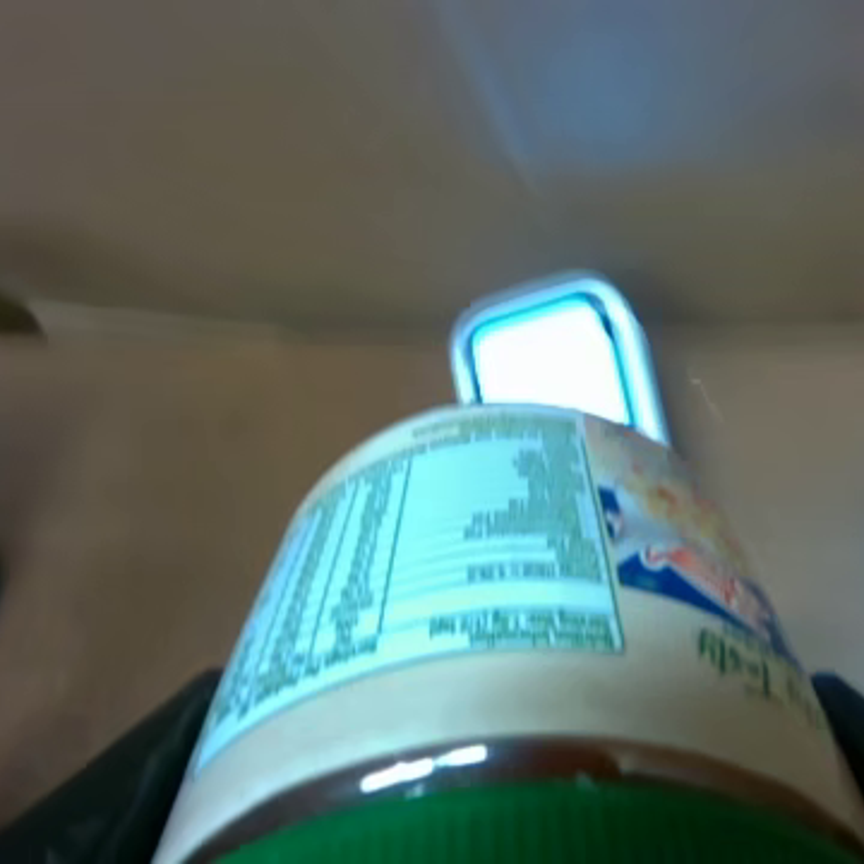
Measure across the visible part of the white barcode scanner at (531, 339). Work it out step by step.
Real size ≈ 9.7 cm
Edge pixels: (456, 325), (652, 362)
Size in pixels = √((652 − 456)² + (362 − 325)²) = 199 px
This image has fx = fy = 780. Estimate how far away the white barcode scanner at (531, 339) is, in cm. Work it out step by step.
Depth = focal length × real size ÷ size in pixels = 780 × 9.7 ÷ 199 = 38.0 cm
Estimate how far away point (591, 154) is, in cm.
34.4
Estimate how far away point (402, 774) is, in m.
0.06
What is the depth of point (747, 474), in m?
0.38
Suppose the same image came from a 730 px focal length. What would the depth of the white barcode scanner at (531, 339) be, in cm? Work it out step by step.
Depth = focal length × real size ÷ size in pixels = 730 × 9.7 ÷ 199 = 35.6 cm
